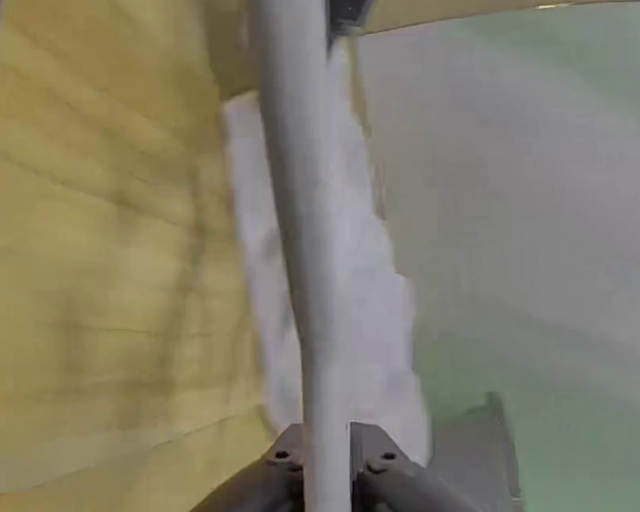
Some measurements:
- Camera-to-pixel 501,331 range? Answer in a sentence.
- I'd say 76.1 centimetres.
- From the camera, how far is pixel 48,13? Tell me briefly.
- 10.8 centimetres or so.
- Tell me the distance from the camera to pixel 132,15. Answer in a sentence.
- The camera is 15.0 centimetres from pixel 132,15.
